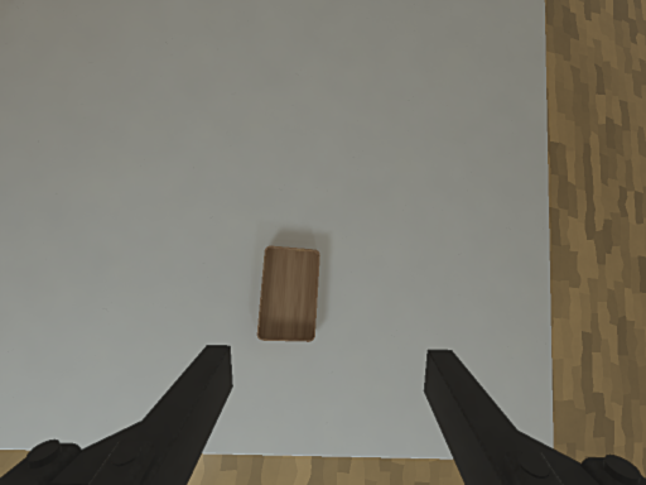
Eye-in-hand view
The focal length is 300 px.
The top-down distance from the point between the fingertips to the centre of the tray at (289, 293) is 2 cm.
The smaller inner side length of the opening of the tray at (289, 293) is 7 cm.
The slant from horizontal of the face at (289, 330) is 0°.
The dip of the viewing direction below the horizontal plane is 76°.
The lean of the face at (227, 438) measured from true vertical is 90°.
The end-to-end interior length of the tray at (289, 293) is 12 cm.
